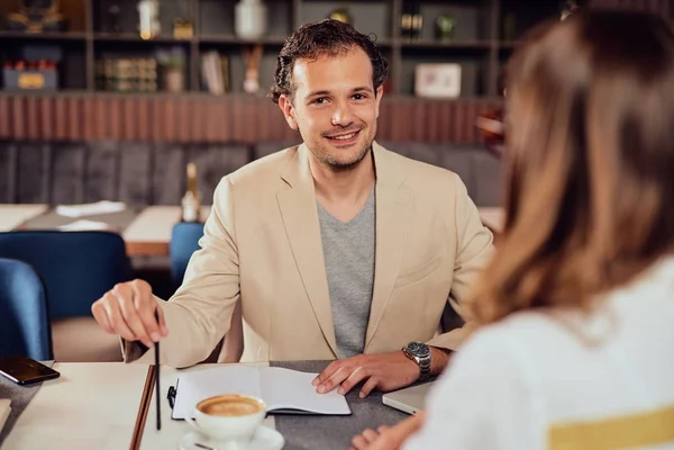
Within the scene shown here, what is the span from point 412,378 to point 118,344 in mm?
1478

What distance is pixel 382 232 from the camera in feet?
6.02

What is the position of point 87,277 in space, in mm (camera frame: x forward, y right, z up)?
(2398, -734, -153)

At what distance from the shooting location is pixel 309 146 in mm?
1881

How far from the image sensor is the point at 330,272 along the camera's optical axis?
1.84 m

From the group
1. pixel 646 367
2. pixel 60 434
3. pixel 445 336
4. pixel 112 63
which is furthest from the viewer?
pixel 112 63

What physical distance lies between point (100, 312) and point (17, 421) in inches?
8.1

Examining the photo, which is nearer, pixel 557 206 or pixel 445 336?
pixel 557 206

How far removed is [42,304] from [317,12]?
3.92 m

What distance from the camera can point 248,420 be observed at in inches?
41.9

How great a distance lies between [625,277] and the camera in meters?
0.71

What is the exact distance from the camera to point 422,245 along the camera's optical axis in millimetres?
1837

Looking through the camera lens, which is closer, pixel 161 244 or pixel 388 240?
pixel 388 240

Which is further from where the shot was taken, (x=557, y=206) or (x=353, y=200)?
(x=353, y=200)

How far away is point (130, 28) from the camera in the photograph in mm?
5312

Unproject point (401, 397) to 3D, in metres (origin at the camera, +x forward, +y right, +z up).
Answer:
(1.33, 0.10, -0.28)

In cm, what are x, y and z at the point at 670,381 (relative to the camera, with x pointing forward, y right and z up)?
(71, 29, -14)

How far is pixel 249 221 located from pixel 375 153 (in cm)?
34

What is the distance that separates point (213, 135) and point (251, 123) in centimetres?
25

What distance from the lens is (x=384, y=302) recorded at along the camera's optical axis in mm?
1796

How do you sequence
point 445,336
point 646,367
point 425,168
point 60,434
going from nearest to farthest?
point 646,367, point 60,434, point 445,336, point 425,168

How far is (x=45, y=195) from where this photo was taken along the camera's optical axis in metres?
4.52

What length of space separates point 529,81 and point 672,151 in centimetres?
13
